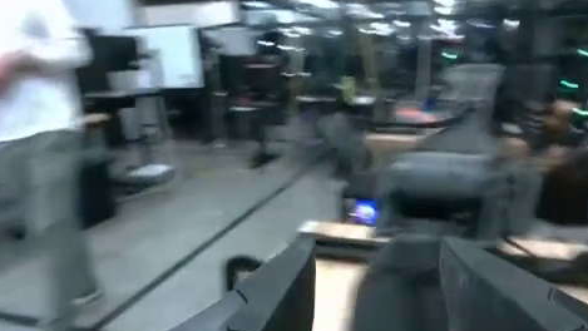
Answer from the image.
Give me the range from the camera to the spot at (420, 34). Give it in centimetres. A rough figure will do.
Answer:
452 cm
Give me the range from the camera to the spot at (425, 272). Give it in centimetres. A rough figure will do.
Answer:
21 cm
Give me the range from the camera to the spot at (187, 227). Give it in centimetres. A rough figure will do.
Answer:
348 cm
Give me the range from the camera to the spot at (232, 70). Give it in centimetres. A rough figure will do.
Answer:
519 cm
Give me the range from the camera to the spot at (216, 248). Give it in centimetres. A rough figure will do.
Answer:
302 cm
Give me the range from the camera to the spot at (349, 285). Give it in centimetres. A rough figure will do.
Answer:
72 cm
